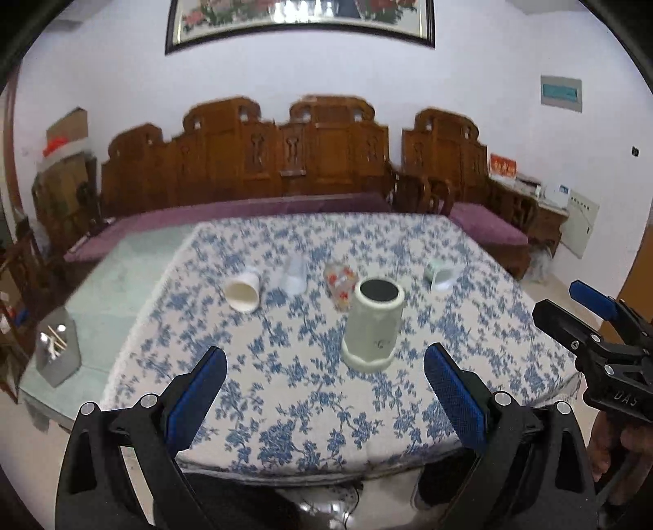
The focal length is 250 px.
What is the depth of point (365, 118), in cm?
133.0
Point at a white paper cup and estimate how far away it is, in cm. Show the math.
Location: (244, 292)
Edge pixels: (235, 275), (253, 311)
Size in the image = √((253 − 235)² + (311 − 275)²) = 40 px
True size ≈ 7.9 cm
Distance from the camera = focal length × true size / size in the image = 250 × 7.9 / 40 = 49.4 cm
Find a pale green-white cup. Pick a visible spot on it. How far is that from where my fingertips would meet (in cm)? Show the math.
Where the fingertips would meet: at (325, 342), depth ≈ 13.1 cm
Pale green-white cup: at (373, 325), depth ≈ 32.1 cm
Forward = object depth − fingertip depth = 32.1 − 13.1 = 19.0 cm
Right of the fingertips ≈ 6.2 cm
Down from the fingertips ≈ 2.9 cm
Total distance = √(forward² + right² + down²) = √(19.0² + 6.2² + 2.9²) = 20.2 cm
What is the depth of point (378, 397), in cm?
33.8
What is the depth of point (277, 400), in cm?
33.0
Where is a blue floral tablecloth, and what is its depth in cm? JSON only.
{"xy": [286, 387], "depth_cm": 35.0}
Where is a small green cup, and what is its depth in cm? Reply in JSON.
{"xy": [440, 275], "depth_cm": 53.5}
